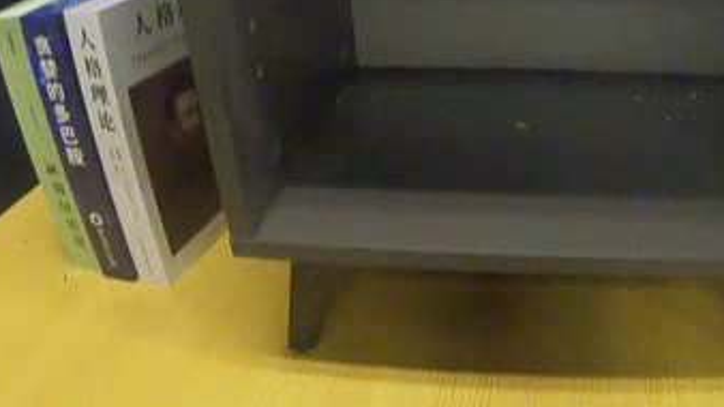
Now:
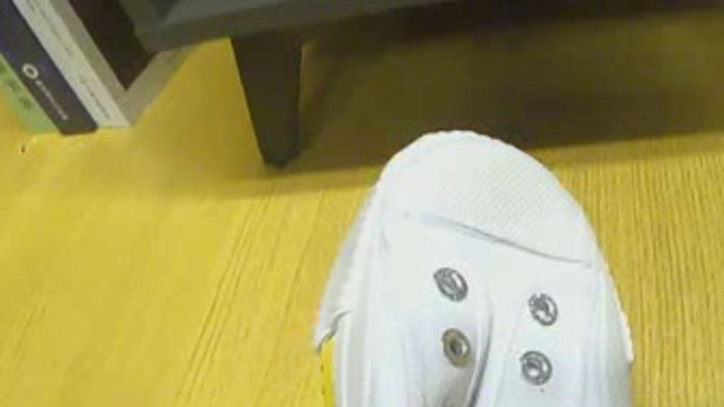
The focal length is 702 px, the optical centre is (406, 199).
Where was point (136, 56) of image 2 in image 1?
[187, 226]
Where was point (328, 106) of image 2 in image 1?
[346, 303]
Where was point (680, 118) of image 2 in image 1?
[614, 361]
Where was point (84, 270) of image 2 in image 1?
[115, 398]
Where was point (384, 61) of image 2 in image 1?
[392, 278]
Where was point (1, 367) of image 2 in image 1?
out of view
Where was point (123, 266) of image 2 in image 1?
[152, 402]
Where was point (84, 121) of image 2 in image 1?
[129, 271]
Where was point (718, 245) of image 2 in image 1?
out of view
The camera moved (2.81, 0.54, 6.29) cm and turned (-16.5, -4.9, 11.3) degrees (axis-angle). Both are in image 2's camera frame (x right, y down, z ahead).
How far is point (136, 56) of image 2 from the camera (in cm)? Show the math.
Match in image 1: (187, 226)
Lens distortion: too large to triangulate
Estimated depth ≈ 26.4 cm
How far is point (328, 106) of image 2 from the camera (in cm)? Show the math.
Match in image 1: (346, 303)
Lens distortion: too large to triangulate
Estimated depth ≈ 24.0 cm
